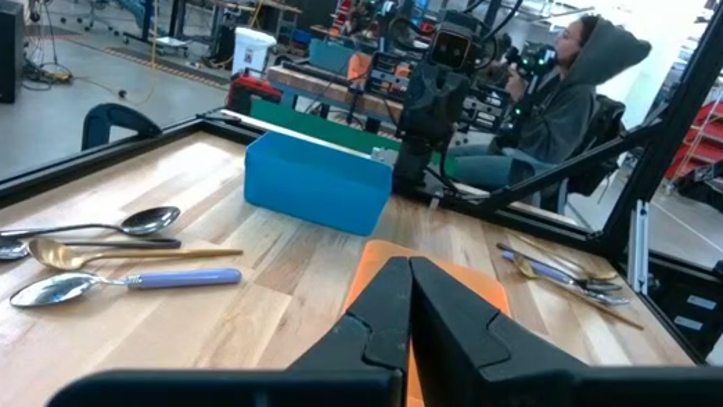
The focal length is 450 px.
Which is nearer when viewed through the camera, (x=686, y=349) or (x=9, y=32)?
(x=686, y=349)

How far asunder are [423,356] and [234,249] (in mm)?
392

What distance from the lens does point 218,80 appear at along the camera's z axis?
4977 millimetres

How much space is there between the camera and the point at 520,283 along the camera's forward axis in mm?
572

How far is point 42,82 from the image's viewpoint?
356.1 cm

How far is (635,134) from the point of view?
27.01 inches

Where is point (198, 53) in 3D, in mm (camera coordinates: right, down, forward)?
(-1818, -1680, 5016)

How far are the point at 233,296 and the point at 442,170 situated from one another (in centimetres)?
49.7

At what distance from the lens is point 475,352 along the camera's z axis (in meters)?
0.063

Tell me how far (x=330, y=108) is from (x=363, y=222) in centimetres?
142.1

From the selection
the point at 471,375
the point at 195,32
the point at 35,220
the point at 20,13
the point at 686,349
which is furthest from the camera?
the point at 195,32

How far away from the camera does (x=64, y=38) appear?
16.303ft

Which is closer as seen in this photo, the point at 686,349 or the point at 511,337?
the point at 511,337

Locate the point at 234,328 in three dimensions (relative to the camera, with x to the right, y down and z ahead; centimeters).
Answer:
(-9.9, 9.8, 35.2)

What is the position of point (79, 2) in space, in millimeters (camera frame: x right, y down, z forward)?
(-3266, -2336, 5188)

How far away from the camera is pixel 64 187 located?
1.549ft

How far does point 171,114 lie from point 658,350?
3.880 meters

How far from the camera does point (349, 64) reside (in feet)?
6.866

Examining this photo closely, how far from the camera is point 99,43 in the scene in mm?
5055

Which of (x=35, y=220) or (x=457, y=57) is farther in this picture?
(x=457, y=57)

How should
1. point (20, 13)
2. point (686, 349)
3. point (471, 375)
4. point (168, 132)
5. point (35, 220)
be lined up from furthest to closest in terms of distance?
point (20, 13) > point (168, 132) > point (686, 349) > point (35, 220) > point (471, 375)

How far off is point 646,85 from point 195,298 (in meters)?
5.218

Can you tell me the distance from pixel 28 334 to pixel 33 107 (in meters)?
3.529
